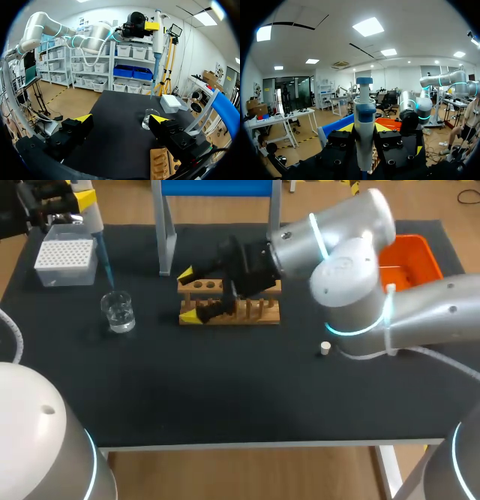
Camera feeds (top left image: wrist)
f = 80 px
Give me the range from the camera to the spot at pixel <85, 30>. Roughly is fine. Reply in plain English.
The spot at pixel <85, 30> sits about 5 ft away.
Could you tell me how far apart the spot at pixel <61, 76> and the spot at pixel <168, 68> really are? Roughly is fine. Reply in plain English.
The distance is about 11 ft.
Give the depth of the spot at pixel <132, 131> relative to the camera. Roughly is fine. Reply in plain English.
The spot at pixel <132, 131> sits about 1 ft away.
